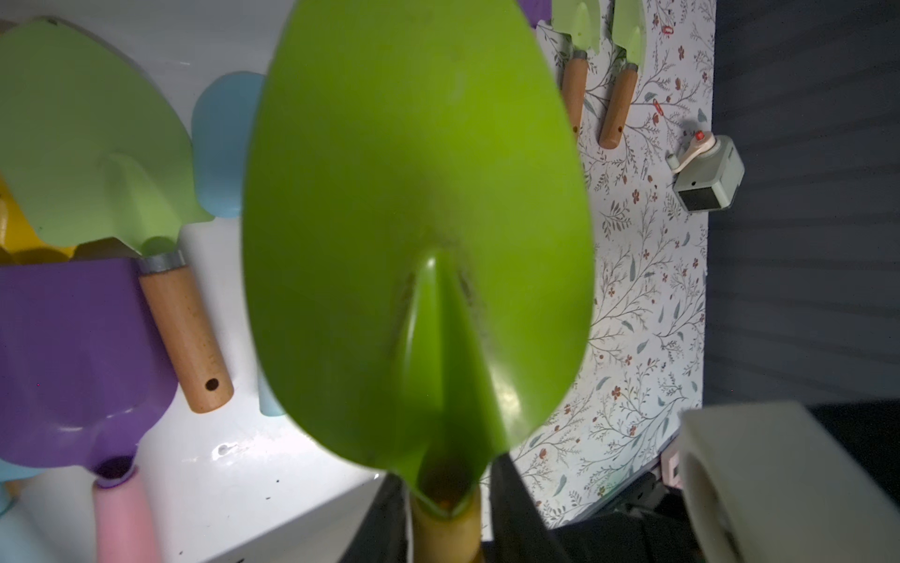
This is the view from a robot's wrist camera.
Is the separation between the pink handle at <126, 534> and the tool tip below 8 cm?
No
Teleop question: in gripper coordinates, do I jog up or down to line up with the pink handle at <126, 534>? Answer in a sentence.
It's down.
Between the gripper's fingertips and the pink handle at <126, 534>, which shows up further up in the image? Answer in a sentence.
In the image, the gripper's fingertips appear further up.
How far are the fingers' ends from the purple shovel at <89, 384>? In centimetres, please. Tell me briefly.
My estimate: 17.0 cm.
